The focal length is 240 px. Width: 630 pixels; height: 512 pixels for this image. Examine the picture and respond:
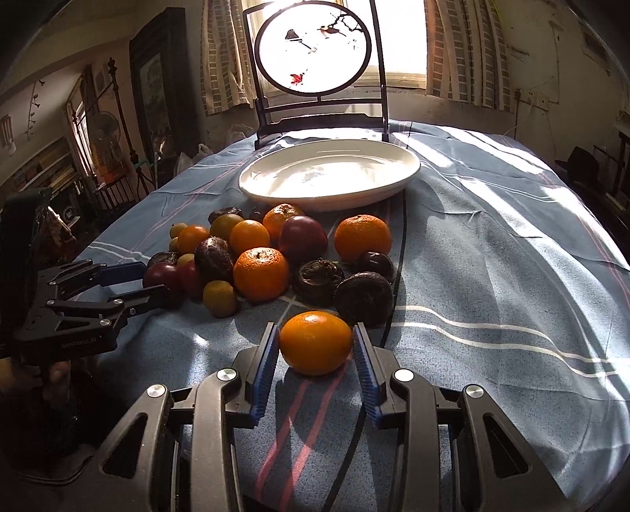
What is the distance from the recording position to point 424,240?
8.23 inches

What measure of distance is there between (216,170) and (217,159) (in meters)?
0.09

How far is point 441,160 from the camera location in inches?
15.24

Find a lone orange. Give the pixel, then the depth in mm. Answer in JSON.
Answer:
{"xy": [315, 342], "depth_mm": 109}

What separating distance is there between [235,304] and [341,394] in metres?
0.10

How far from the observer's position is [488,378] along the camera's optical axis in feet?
0.33

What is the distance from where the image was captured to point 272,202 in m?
0.25

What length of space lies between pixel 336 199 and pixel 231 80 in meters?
1.32

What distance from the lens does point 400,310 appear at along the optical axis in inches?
6.07

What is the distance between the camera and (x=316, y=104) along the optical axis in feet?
1.76

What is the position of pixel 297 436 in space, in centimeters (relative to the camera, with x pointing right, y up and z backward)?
(-0.9, -8.0, -9.6)

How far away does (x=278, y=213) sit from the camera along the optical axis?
0.729 feet

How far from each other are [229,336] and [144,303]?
0.242 ft

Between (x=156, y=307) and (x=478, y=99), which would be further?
(x=478, y=99)

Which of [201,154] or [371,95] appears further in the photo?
[201,154]

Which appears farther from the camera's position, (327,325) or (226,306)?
(226,306)

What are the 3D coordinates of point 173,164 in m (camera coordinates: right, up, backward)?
(-1.055, 0.768, -1.439)

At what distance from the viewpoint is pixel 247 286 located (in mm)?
167

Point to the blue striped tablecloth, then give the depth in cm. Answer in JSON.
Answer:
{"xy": [492, 256], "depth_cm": 18.2}
